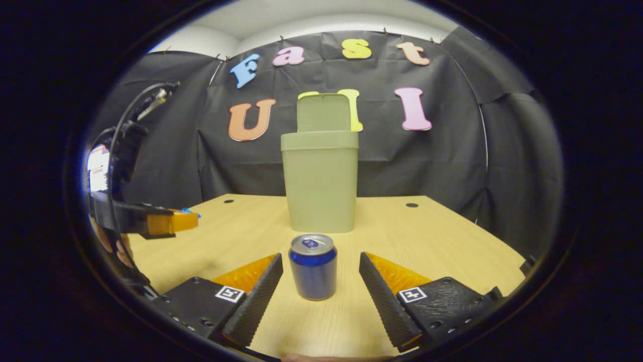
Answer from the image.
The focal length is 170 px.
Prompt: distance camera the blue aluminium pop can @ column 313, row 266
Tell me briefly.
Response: About 170 mm.

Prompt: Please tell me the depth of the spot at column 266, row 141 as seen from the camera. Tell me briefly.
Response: Roughly 836 mm.

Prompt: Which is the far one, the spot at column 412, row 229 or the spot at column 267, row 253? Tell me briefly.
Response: That would be the spot at column 412, row 229.

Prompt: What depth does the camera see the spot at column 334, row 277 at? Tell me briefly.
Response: About 194 mm from the camera.

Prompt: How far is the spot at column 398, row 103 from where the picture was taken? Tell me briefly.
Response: Roughly 675 mm.

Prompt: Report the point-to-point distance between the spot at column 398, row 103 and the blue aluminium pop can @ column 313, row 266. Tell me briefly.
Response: They're about 892 mm apart.

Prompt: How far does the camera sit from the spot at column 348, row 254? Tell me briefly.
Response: The spot at column 348, row 254 sits about 318 mm away.

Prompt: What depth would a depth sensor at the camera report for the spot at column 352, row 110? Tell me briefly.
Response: That's 764 mm.

